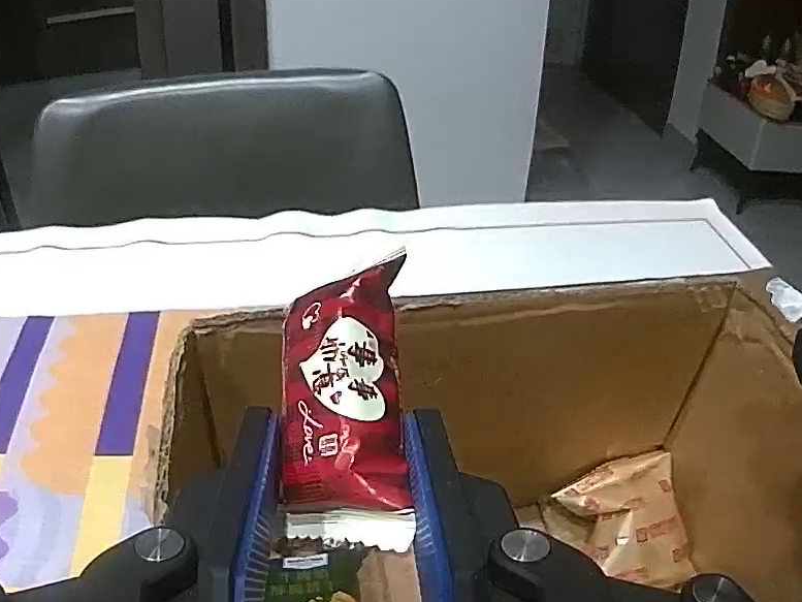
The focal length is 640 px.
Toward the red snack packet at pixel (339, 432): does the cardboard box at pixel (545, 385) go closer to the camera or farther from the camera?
Closer
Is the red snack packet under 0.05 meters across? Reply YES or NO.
YES
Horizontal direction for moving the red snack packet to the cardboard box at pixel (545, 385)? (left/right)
Right
